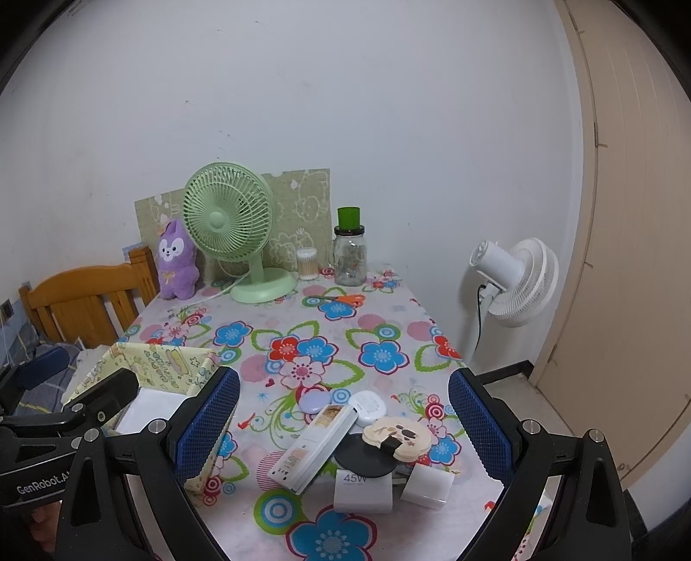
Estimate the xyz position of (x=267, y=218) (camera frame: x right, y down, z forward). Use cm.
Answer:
(-14.6, -15.0, 48.8)

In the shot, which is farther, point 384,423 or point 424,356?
point 424,356

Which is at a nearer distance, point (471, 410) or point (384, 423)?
point (471, 410)

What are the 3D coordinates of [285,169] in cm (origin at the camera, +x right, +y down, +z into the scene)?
(-15.2, -33.4, 63.5)

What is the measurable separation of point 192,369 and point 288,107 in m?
0.642

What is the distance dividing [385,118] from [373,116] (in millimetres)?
33

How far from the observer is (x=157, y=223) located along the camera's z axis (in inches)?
24.81

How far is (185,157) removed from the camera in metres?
0.566

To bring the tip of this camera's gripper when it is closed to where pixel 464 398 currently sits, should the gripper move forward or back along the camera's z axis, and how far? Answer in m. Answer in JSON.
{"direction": "back", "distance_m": 0.036}

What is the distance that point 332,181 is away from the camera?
0.669 meters

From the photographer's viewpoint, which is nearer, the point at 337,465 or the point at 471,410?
the point at 471,410

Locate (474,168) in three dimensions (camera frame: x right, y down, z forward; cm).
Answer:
(41.0, -39.5, 68.8)

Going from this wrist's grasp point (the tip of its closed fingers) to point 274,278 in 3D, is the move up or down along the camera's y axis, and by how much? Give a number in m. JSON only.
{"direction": "up", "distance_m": 0.080}

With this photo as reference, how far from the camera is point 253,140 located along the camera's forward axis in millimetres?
583

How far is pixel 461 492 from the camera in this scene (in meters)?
0.206

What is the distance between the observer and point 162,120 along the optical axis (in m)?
0.492

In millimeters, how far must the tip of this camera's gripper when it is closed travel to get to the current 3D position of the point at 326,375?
275

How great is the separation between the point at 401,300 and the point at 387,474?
0.408 metres

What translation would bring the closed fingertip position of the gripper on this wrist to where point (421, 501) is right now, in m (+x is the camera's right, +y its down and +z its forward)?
(0.076, 0.165, 0.065)

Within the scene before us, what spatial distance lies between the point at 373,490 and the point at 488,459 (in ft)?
0.623

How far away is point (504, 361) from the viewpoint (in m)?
1.148

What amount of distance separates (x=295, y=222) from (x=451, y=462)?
659 millimetres

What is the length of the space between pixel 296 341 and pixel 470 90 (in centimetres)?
86.2

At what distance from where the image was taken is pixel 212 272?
28.59 inches

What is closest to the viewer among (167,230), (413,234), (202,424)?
(202,424)

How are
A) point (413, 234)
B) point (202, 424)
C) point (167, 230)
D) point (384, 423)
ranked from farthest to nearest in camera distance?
1. point (413, 234)
2. point (167, 230)
3. point (384, 423)
4. point (202, 424)

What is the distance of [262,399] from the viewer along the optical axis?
344 millimetres
